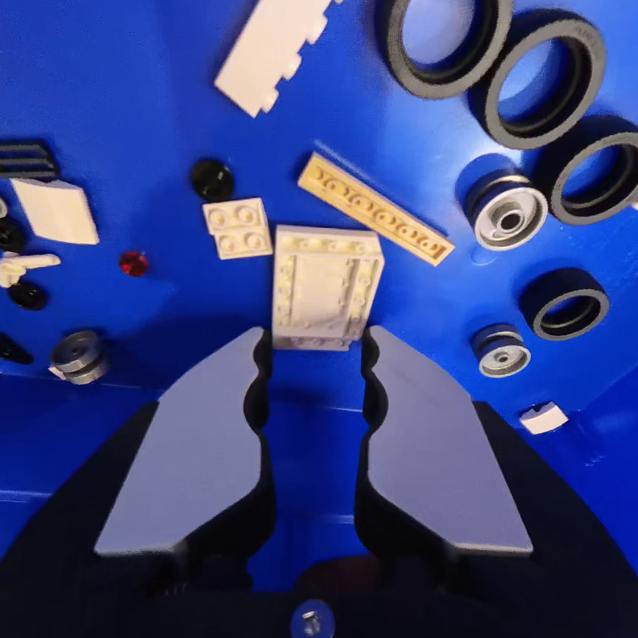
> From where the camera is, is the small white plate at 237,228 the more distant one compared to the point at 421,499? Write 1 for yes and 0 for no.
1
> Which has the lower depth value, the blue bin at 158,95 or the point at 516,277?
blue bin at 158,95
> Distance of the white rectangular plate at 326,290 from the lens? Report lengths in m. Round it.
0.12
> Give me the range from the camera to the point at 417,141. Report lengths in m. Round it.
0.10
> Compute the norm of the vector from the point at 516,277 to the tan strip at 376,215. Report lengths in m. Round it.
0.05
